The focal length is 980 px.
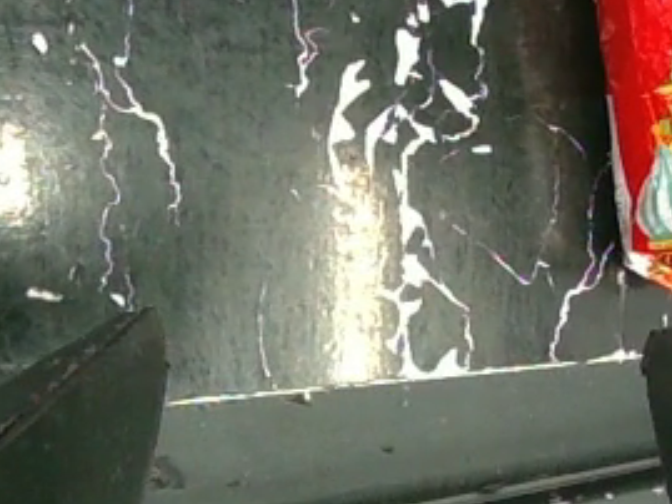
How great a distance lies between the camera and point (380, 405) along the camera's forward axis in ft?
0.877

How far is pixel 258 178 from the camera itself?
0.785ft

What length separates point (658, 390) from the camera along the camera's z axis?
14.3 centimetres

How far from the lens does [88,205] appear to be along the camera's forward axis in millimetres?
220

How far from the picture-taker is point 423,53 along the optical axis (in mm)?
259

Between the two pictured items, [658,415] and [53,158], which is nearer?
[658,415]

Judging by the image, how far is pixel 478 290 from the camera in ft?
0.899

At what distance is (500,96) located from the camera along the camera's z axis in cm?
27.2

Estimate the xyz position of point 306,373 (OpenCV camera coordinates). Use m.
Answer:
(-0.007, 0.030, 0.249)

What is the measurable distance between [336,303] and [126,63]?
7.9 centimetres

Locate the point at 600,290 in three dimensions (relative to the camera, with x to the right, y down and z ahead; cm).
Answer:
(8.3, 1.2, 29.8)

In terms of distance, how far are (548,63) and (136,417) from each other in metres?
0.187

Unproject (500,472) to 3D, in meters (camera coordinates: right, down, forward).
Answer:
(0.050, 0.067, 0.293)

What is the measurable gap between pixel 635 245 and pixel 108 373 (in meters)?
0.197

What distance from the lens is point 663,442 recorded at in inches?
5.57

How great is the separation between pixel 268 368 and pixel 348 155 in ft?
0.188

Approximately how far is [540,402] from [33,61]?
0.176 meters

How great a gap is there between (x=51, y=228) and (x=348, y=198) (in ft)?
0.243

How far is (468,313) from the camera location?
0.273m
